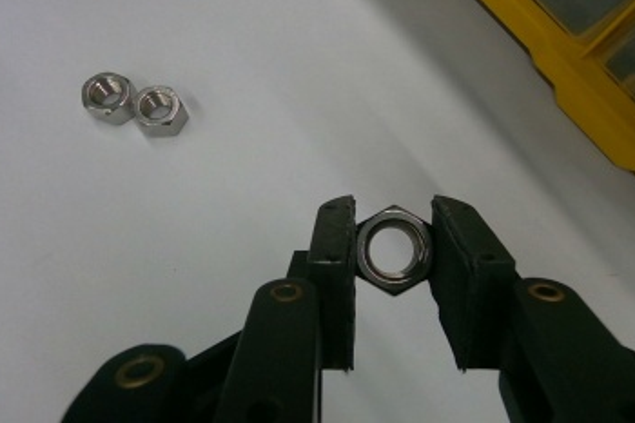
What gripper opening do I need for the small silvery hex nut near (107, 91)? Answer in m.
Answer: approx. 0.022 meters
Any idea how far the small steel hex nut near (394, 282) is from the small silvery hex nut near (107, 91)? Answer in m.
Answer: approx. 0.177 meters
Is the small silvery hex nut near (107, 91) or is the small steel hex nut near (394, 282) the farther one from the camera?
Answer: the small silvery hex nut
